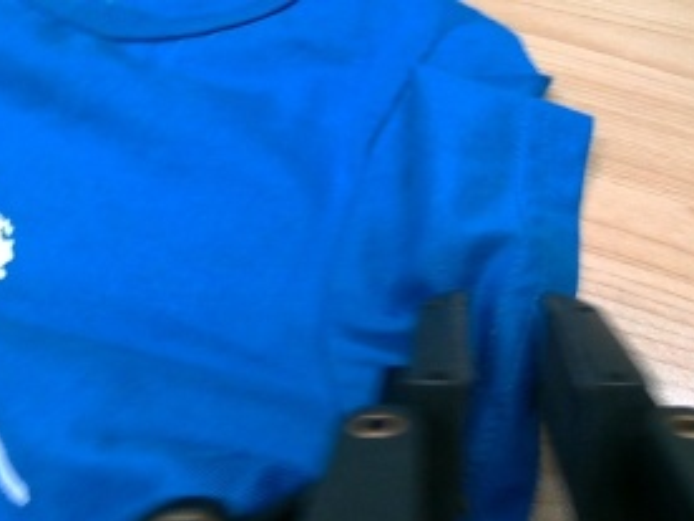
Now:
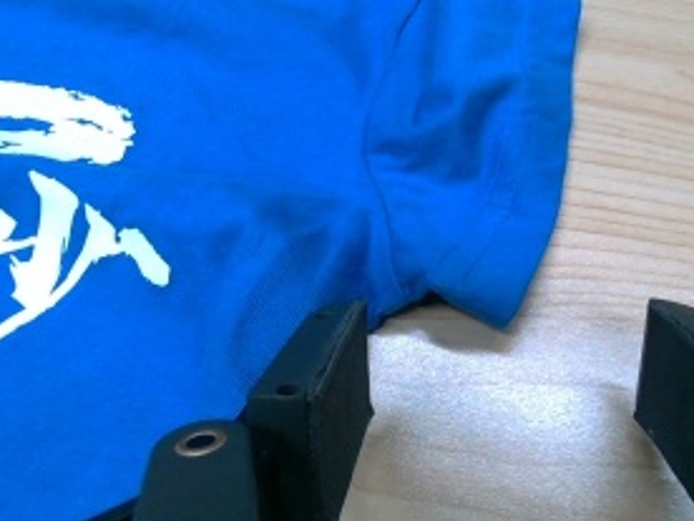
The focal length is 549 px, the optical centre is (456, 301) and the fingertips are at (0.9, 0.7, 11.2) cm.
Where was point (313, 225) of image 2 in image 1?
[234, 439]
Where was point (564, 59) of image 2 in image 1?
[570, 201]
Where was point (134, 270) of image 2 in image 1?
out of view
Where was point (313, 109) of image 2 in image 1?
[252, 247]
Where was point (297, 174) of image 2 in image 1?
[223, 347]
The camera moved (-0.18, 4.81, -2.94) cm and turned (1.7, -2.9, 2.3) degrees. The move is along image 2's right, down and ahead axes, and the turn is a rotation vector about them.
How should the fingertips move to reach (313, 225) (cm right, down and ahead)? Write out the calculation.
Same point in image 1: (234, 439)
Lens distortion: small
With the camera's turn undone = (234, 439) rotated by (-1.7, 2.9, -2.3) degrees = (270, 462)
Shift in y = 462 - 225 = 237 px
Pixels from centre = 462 - 301 = 161 px
Depth = (focal length * move down - pixels from centre * move ahead) / shift = (549 * 4.81 - 161 * (-2.94)) / 237 = (2640.69 - (-473.34)) / 237 = 3114.03 / 237 = 13.1 cm
Right of the camera = (x - centre x) * depth / focal length = (313 - 456) * 13.1 / 549 = -3.4 cm
Down from the camera = (y - centre y) * depth / focal length = (225 - 301) * 13.1 / 549 = -1.8 cm
From the fingertips = (right, down, depth) - fingertips = (-3.4, -1.8, 13.1) - (0.9, 0.7, 11.2) = (-4.3, -2.5, 1.9) cm
Would closing now pinch that exact spot? no
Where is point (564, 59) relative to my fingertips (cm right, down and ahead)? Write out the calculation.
Same point in image 1: (570, 201)
Lens distortion: small
With the camera's turn undone = (570, 201) rotated by (-1.7, 2.9, -2.3) degrees = (595, 212)
Shift in y = 212 - 59 = 153 px
Pixels from centre = 212 - 301 = -89 px
Depth = (focal length * move down - pixels from centre * move ahead) / shift = (549 * 4.81 - (-89) * (-2.94)) / 153 = (2640.69 - 261.66) / 153 = 2379.03 / 153 = 15.5 cm
Right of the camera = (x - centre x) * depth / focal length = (564 - 456) * 15.5 / 549 = 3.0 cm
Down from the camera = (y - centre y) * depth / focal length = (59 - 301) * 15.5 / 549 = -6.8 cm
From the fingertips = (right, down, depth) - fingertips = (3.0, -6.8, 15.5) - (0.9, 0.7, 11.2) = (2.1, -7.5, 4.3) cm
Would closing now pinch that exact spot? no
